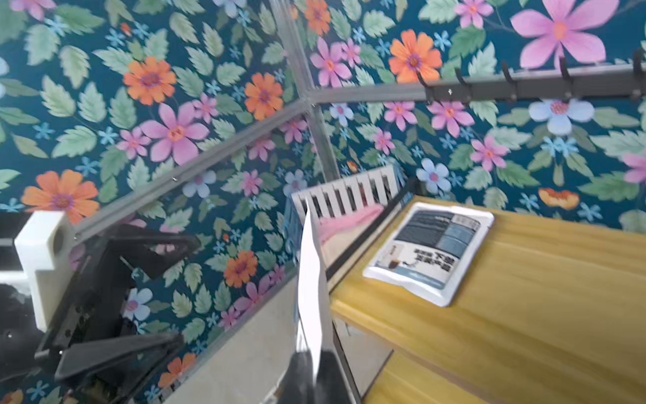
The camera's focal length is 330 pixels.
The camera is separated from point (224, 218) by 0.877m.
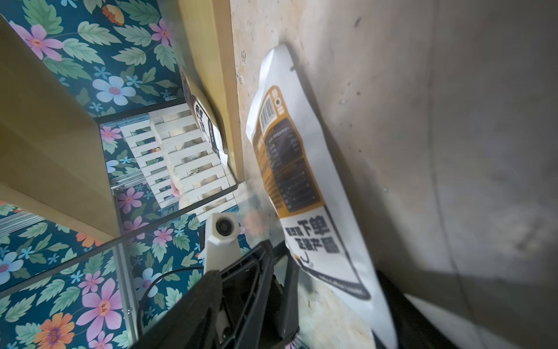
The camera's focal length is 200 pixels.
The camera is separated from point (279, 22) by 0.086m.
